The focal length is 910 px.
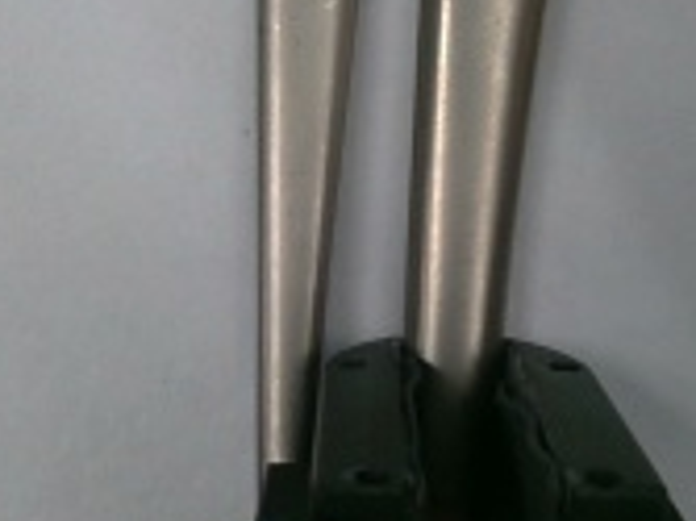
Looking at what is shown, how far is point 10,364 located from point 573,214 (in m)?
0.066

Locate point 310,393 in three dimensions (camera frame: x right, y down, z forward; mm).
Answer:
(-4, 14, 91)

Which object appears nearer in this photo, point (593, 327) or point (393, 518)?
point (393, 518)

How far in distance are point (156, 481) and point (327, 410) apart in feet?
0.117

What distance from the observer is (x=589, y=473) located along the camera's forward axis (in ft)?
0.226

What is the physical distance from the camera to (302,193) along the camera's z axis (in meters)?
0.100

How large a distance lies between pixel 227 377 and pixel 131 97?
3.2 cm

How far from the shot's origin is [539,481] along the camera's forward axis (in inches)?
2.79

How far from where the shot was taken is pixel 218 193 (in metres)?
0.101

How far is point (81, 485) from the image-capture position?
0.104 metres

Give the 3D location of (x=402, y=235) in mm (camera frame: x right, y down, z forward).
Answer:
(5, -2, 86)

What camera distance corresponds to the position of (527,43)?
0.274ft

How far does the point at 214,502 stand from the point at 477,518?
0.035m

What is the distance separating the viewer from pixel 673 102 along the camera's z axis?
0.330ft

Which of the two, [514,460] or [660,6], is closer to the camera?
[514,460]

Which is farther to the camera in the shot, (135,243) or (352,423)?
(135,243)

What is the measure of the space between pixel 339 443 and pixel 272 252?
0.033 m

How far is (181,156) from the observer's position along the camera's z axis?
101 mm

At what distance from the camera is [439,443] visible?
0.276 ft

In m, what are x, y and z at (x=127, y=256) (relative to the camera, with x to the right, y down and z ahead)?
(-0.025, 0.000, 0.102)
